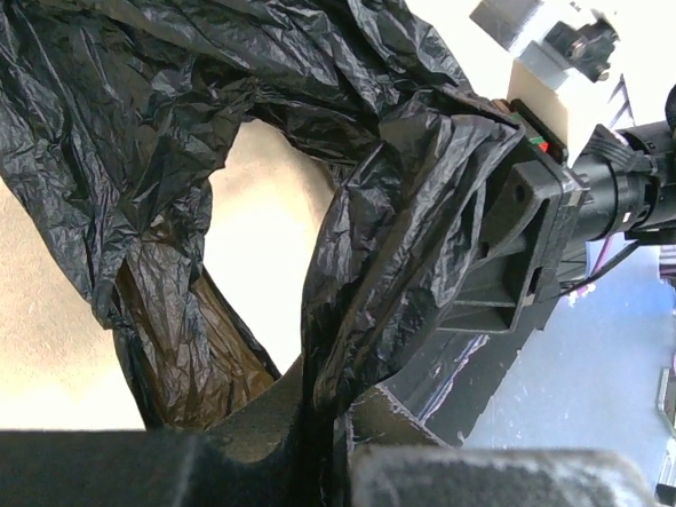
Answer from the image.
the surface at (359,111) depth from viewpoint (centimeters): 16.9
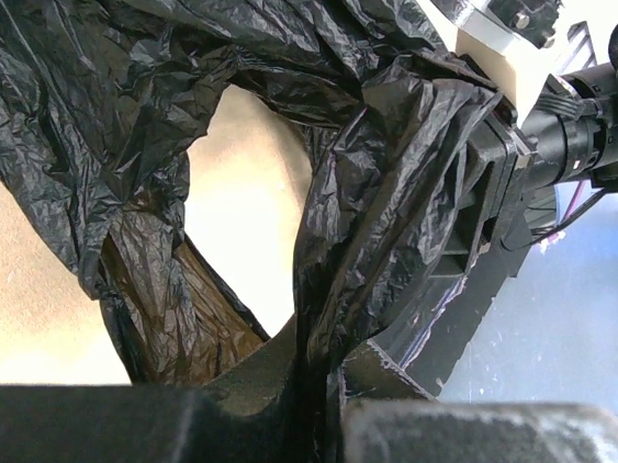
the surface at (30,215) depth from viewpoint (centimeters): 19.8
